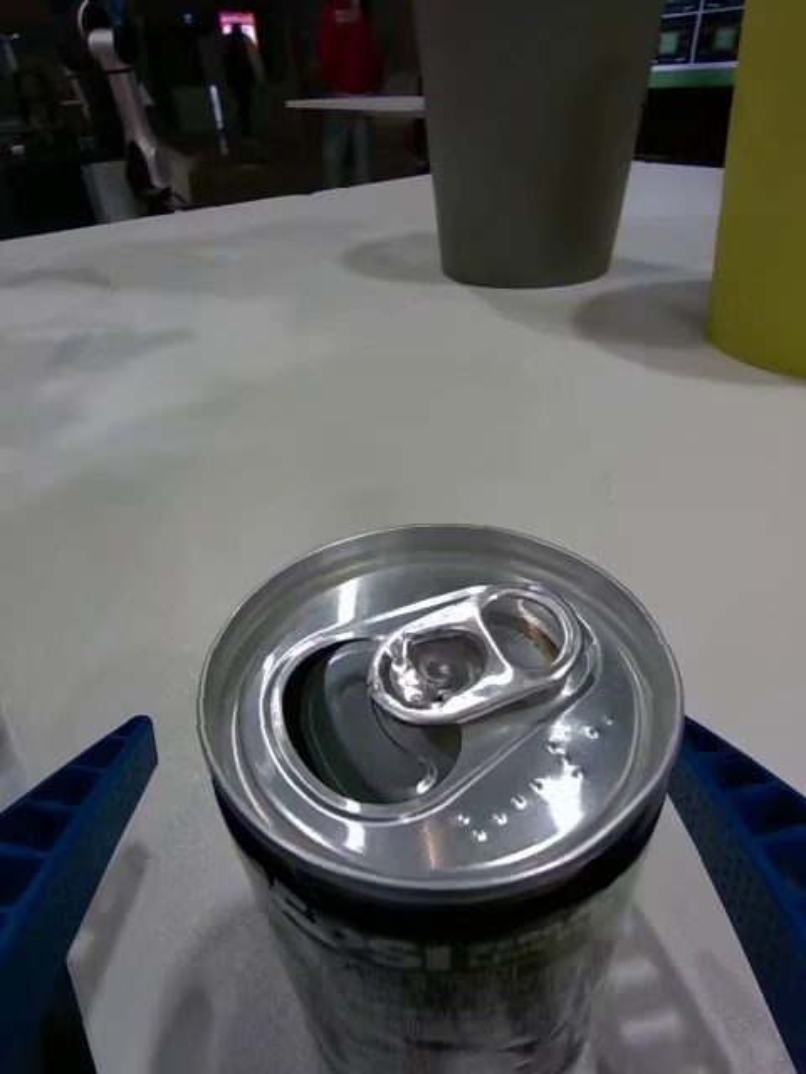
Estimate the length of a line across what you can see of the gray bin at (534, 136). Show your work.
True span ~ 16.6 cm
Edges: (429, 144), (635, 144)
Apparent span = 635 - 429 = 206 px
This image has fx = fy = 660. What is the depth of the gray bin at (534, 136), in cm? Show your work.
Depth = focal length * true span / apparent span = 660 * 16.6 / 206 = 53.2 cm
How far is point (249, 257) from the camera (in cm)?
71.2
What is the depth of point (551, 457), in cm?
32.1
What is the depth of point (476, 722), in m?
0.068
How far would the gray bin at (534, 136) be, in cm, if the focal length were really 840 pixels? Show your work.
Depth = focal length * true span / apparent span = 840 * 16.6 / 206 = 67.7 cm
